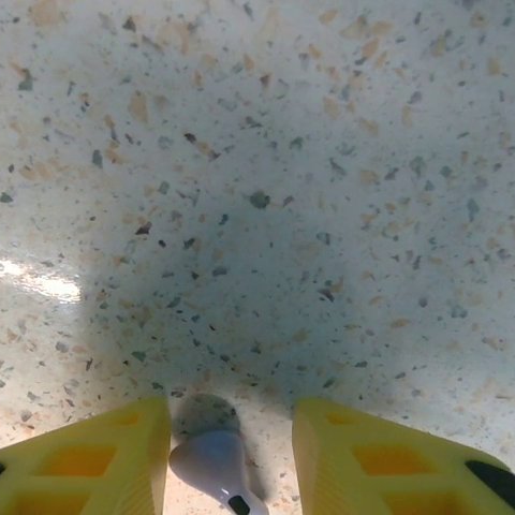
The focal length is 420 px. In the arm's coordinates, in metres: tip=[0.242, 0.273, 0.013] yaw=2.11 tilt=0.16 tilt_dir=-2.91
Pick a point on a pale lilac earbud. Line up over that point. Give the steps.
Pale lilac earbud: at (207, 456)
Going straight down, the gripper lands at: (230, 410)
Offset right in the image ≈ -0.005 m
Offset up in the image ≈ -0.006 m
Image right, in the arm's axes = (cos(yaw), sin(yaw)) = (cos(2.11), sin(2.11)) = (-0.513, 0.858)
Image up, in the arm's axes = (-sin(yaw), cos(yaw)) = (-0.858, -0.513)
Move = offset right × image right + offset up × image up = -0.005 × (-0.513, 0.858) + (-0.006) × (-0.858, -0.513) = (0.008, -0.001) m
Target = tip + move = (0.242, 0.273) + (0.008, -0.001) = (0.250, 0.272) m
Distance to move = √(0.008² + (-0.001)²) = 0.008 m
Lined up before the move (within 0.02 m)? 0.008 < 0.02, so yes
